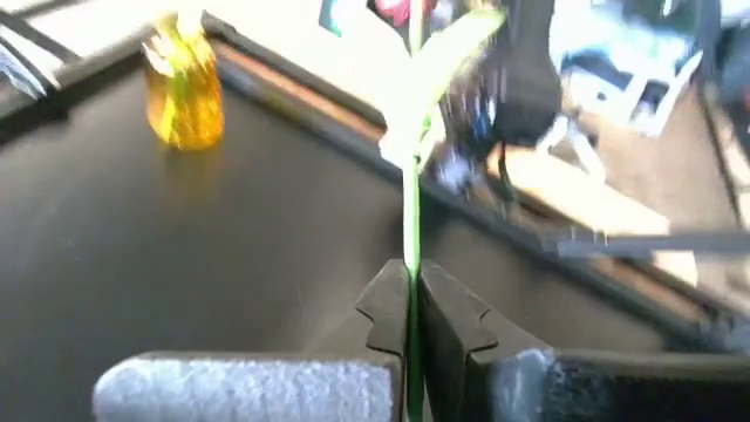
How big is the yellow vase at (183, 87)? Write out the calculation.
Physical size ≈ 11.5 cm
Edge pixels: (180, 24), (187, 149)
Apparent size = √((187 − 180)² + (149 − 24)²) = 125 px
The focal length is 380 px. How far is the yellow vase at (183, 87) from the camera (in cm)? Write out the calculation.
Depth = focal length × physical size / apparent size = 380 × 11.5 / 125 = 35.0 cm
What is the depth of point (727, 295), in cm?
44.4
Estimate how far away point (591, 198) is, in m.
0.522
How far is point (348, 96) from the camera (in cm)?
47.4
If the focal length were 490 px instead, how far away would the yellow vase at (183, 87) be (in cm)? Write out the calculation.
Depth = focal length × physical size / apparent size = 490 × 11.5 / 125 = 45.1 cm
